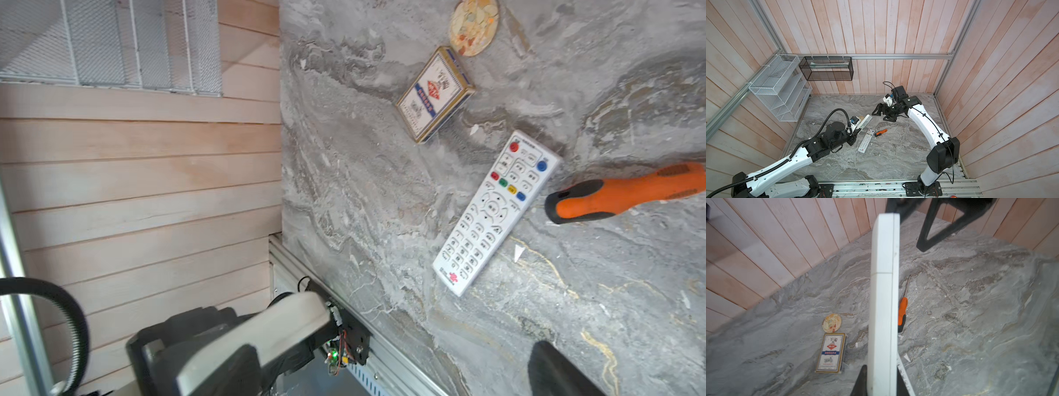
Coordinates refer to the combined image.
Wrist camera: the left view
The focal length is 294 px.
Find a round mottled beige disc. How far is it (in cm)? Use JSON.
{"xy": [473, 22], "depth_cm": 30.4}
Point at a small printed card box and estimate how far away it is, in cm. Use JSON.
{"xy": [433, 93], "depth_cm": 33.6}
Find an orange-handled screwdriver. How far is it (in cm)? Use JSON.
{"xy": [628, 199], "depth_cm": 22.0}
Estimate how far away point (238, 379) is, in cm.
8.2
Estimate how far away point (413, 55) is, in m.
0.373
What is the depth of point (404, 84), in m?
0.389
